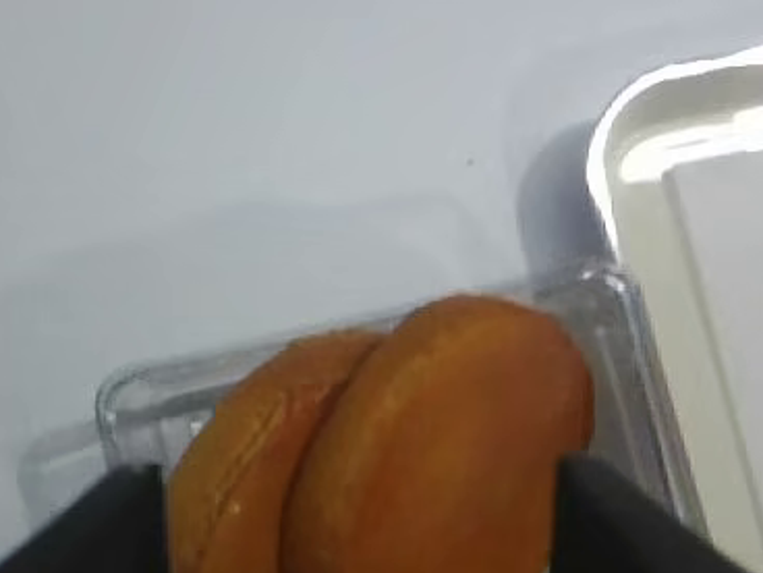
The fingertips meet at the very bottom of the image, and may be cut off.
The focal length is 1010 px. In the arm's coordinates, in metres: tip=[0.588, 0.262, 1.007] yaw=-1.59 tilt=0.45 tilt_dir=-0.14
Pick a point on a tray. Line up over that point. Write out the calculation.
Tray: at (152, 410)
Where the gripper would land: (326, 505)
Gap right in the picture ≈ -0.046 m
Gap up in the picture ≈ 0.020 m
Picture right, in the arm's axes = (cos(yaw), sin(yaw)) = (cos(-1.59), sin(-1.59)) = (-0.019, -1.000)
Picture up, in the arm's axes = (-sin(yaw), cos(yaw)) = (1.000, -0.019)
Move = gap right × picture right + gap up × picture up = -0.046 × (-0.019, -1.000) + 0.020 × (1.000, -0.019) = (0.021, 0.046) m
Goal = tip + move = (0.588, 0.262) + (0.021, 0.046) = (0.609, 0.308) m
Length of the move = √(0.021² + 0.046²) = 0.051 m
Lined up before the move (within 0.02 m)? 0.051 ≥ 0.02, so no
